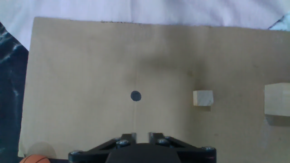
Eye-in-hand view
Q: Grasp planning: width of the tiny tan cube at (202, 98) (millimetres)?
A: 38 millimetres
